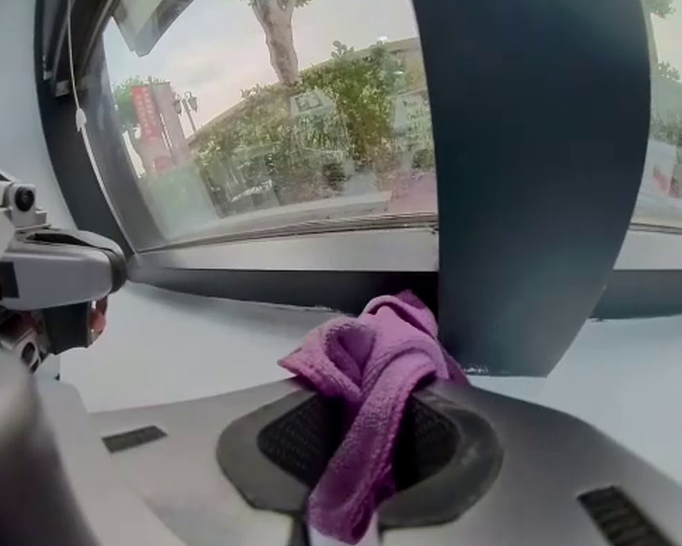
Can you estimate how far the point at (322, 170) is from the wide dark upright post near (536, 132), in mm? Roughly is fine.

209

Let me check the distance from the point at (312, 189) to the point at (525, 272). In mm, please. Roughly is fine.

224

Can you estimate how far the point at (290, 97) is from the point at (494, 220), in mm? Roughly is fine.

234

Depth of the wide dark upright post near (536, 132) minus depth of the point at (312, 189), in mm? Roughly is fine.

-198

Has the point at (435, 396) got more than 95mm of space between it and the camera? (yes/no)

No.

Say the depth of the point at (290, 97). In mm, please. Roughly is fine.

183

